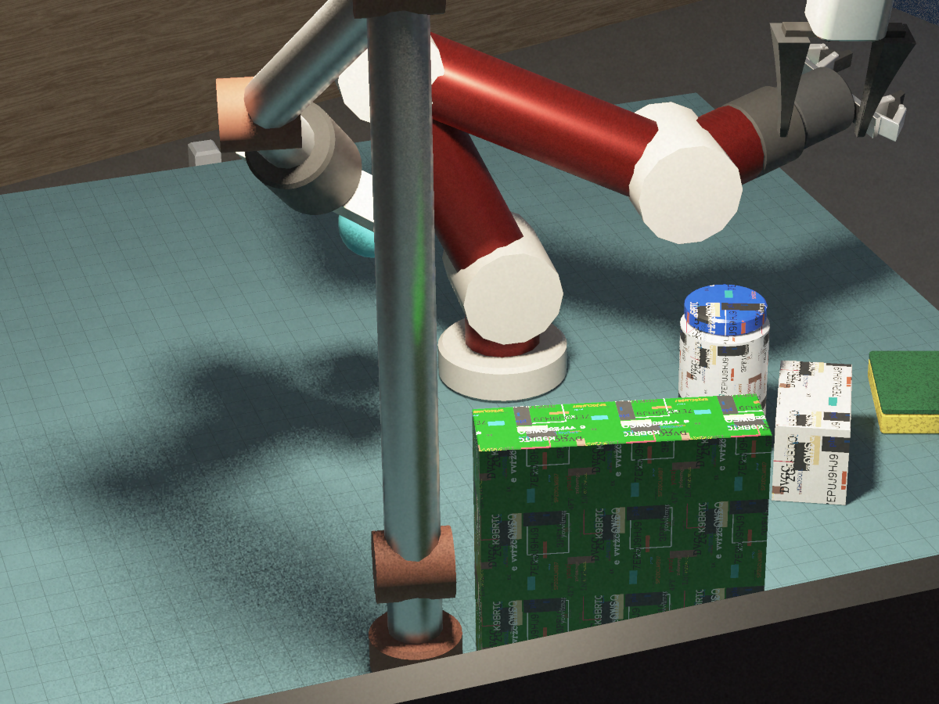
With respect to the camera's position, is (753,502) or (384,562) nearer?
(753,502)

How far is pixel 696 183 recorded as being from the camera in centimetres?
207.2

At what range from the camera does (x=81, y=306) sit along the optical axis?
2.41 meters

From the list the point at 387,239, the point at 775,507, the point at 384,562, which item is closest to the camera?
the point at 387,239

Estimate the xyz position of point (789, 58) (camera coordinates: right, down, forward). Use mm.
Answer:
(230, -211, 1787)

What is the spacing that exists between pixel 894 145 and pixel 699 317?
3015 mm

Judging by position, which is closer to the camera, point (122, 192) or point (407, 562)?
point (407, 562)

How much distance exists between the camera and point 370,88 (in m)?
1.64

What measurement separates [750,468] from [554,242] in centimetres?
87.8

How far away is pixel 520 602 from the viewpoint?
170.5 cm

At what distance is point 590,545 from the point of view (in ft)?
5.54

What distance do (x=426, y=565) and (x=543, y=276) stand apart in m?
0.45

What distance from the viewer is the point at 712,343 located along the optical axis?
206.3 cm

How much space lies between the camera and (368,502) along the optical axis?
6.843 feet

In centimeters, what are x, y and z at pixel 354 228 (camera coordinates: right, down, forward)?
(-9.5, -10.2, 204.5)

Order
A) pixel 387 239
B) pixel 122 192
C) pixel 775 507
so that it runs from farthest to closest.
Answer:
1. pixel 122 192
2. pixel 775 507
3. pixel 387 239

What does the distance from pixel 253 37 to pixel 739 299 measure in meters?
3.11

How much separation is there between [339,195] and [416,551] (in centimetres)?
28.4

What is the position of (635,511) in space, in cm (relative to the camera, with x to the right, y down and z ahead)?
(11.2, 10.7, 167.8)

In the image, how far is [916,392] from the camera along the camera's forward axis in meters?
2.18

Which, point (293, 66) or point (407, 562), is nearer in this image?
point (293, 66)

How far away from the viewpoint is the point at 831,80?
2.17 m

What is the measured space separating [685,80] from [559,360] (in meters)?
3.13
